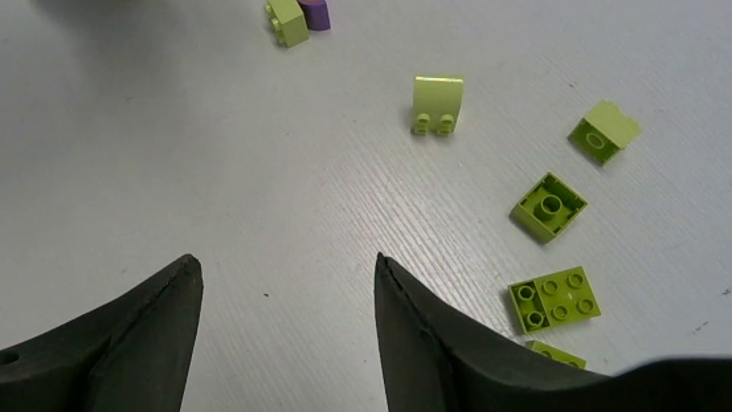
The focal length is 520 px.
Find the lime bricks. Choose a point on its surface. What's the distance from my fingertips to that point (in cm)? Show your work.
Where the fingertips would meet: at (286, 268), depth ≈ 14.9 cm
Lime bricks: at (438, 103), depth ≈ 35.0 cm
Forward = object depth - fingertip depth = 35.0 - 14.9 = 20.1 cm
Right of the fingertips ≈ 9.4 cm
Down from the fingertips ≈ -8.8 cm
Distance = √(forward² + right² + down²) = √(20.1² + 9.4² + (-8.8)²) = 23.9 cm
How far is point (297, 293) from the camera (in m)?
0.363
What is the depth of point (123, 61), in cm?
44.0
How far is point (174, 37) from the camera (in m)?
0.440
